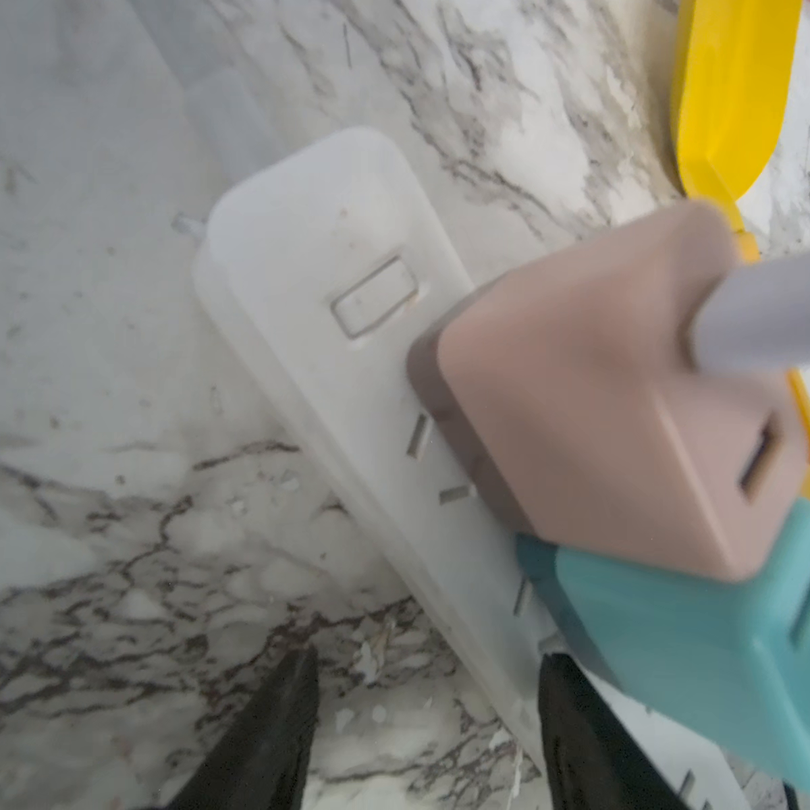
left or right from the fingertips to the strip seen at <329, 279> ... left
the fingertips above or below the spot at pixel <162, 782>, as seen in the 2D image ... above
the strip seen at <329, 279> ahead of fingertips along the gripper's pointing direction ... 1.4 in
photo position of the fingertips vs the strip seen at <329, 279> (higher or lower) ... lower
